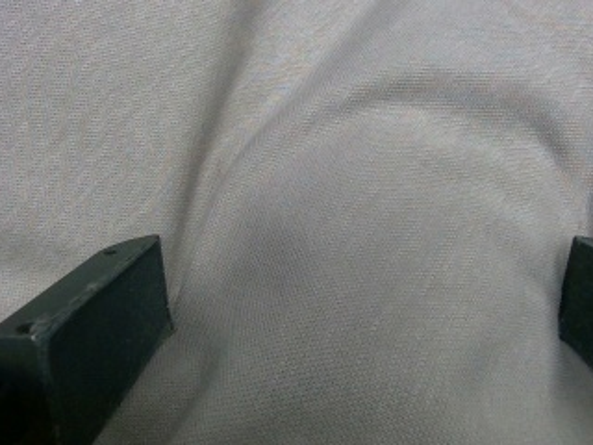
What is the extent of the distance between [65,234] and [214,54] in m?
0.07

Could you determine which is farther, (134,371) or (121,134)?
(121,134)

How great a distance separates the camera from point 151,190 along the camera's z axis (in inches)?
3.96

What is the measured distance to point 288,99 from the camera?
10.7 centimetres

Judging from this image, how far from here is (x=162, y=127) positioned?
4.86 inches

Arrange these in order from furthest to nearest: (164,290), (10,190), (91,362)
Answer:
(10,190), (164,290), (91,362)

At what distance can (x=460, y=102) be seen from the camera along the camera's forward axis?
97 mm

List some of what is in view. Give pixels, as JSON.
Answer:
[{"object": "cloth", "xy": [369, 223]}]

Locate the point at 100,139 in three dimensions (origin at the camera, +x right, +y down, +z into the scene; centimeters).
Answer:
(-5.8, -2.5, 12.4)

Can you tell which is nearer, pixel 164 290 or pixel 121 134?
pixel 164 290

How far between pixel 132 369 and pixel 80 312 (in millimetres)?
19

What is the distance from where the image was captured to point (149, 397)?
0.09 m

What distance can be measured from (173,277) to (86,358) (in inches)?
1.25

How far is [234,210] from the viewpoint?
3.75 inches

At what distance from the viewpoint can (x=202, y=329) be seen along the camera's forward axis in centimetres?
8.9

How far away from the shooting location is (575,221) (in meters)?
0.09

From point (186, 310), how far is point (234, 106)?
0.07 meters

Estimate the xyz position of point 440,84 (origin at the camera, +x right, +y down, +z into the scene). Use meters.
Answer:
(0.036, -0.035, 0.099)
